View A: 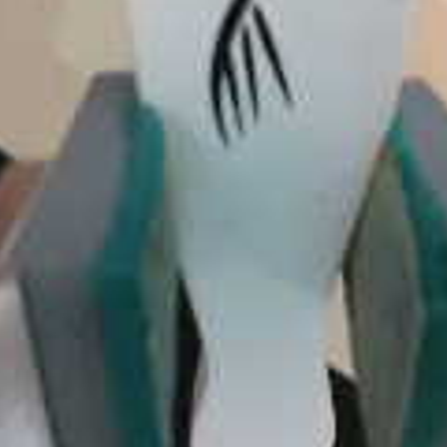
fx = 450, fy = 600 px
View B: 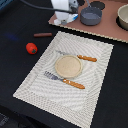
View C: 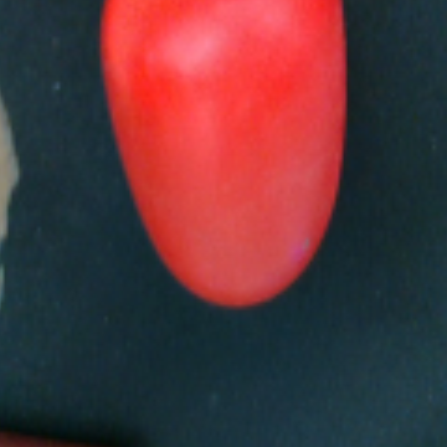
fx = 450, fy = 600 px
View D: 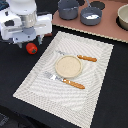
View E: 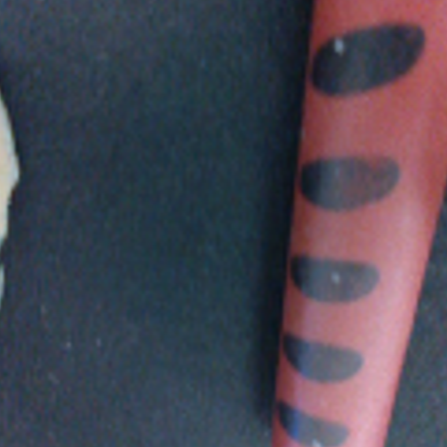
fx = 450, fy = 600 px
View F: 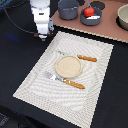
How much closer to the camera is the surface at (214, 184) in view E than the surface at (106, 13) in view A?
13.2 centimeters.
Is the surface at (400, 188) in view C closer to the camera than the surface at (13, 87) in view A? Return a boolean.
True
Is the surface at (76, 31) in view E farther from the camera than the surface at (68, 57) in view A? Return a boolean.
False
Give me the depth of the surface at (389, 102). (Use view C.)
Approximately 12.4 centimeters.
